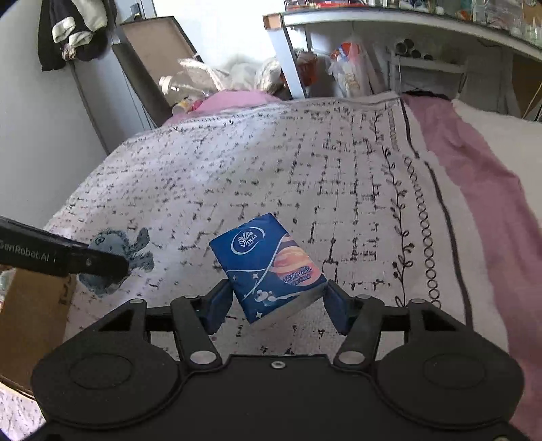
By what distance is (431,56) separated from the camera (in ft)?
1.991

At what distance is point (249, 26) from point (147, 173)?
79.7cm

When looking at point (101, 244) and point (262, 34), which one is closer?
point (101, 244)

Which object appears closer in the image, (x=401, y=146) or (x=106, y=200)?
(x=401, y=146)

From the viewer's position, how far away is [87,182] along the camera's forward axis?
0.491 metres

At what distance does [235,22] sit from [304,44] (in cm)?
30.6

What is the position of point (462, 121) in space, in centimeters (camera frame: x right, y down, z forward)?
(32.6, -18.1, 33.3)

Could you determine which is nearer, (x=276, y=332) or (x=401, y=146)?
(x=276, y=332)

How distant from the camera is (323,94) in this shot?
85.0 centimetres

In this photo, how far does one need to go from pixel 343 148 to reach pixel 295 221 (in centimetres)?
16.0

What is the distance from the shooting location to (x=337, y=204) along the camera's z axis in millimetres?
262

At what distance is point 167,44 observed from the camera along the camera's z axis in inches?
30.76

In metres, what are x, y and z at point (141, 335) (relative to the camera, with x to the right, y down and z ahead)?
(-0.041, 0.034, 0.062)

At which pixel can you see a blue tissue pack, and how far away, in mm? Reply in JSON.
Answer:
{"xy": [267, 265], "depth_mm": 137}

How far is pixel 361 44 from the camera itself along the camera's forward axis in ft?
2.208

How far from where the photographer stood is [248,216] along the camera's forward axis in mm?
273

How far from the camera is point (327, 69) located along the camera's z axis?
78.9 centimetres

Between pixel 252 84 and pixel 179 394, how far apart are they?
0.823 meters
